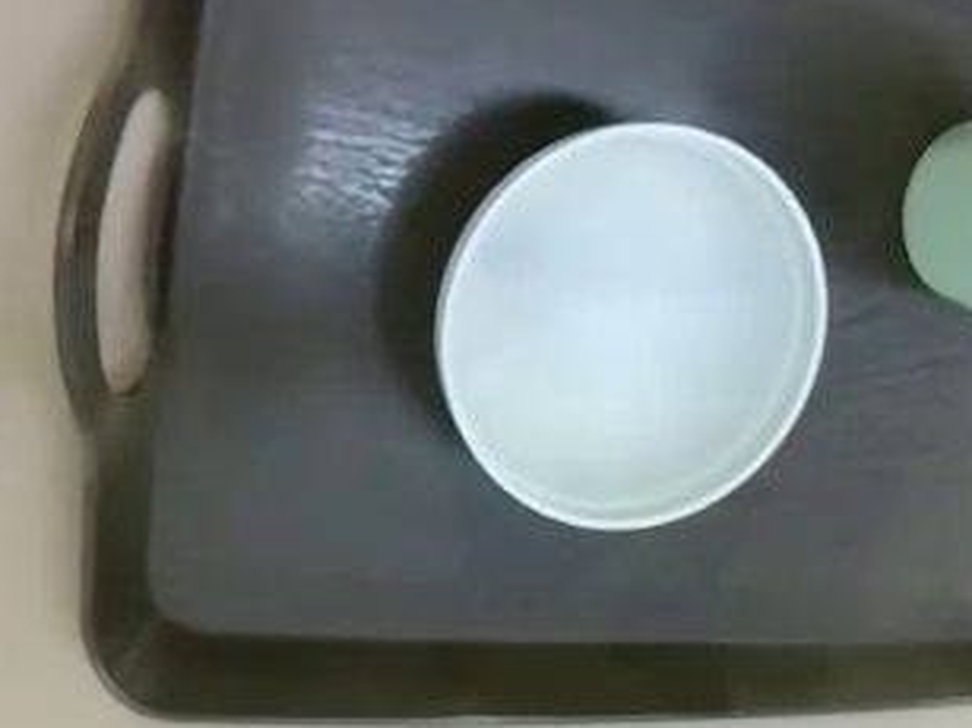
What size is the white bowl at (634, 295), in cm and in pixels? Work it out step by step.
Actual size ≈ 12.6 cm
Edge pixels: (631, 125), (631, 527)
Size in the image = 527 − 125 = 402 px
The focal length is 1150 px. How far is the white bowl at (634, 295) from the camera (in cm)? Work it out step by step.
Distance from the camera = focal length × actual size / size in the image = 1150 × 12.6 / 402 = 36.0 cm
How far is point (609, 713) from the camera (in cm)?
41.9
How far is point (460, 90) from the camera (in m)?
0.33
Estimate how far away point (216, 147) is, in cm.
31.3
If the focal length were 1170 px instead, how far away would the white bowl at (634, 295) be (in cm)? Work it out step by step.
Distance from the camera = focal length × actual size / size in the image = 1170 × 12.6 / 402 = 36.7 cm
